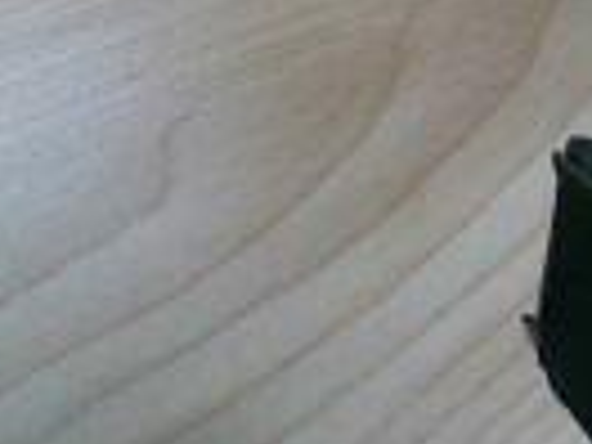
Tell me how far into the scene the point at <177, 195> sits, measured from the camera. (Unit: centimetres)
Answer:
16.8
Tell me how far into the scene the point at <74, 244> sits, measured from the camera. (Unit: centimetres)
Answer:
15.9
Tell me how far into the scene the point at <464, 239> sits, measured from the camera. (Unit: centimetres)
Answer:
17.9
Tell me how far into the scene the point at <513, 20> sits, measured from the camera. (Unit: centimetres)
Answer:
20.4
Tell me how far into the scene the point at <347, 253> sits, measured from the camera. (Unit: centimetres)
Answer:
17.2
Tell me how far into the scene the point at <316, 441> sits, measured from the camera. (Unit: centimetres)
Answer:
15.7
